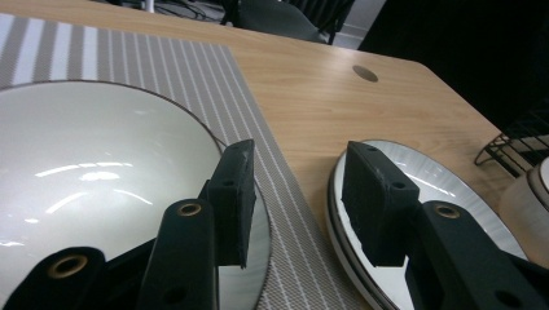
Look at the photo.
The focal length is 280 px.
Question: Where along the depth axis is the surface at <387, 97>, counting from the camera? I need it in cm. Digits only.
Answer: 45

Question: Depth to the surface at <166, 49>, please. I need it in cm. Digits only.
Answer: 33

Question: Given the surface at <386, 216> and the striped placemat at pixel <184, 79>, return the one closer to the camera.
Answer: surface at <386, 216>

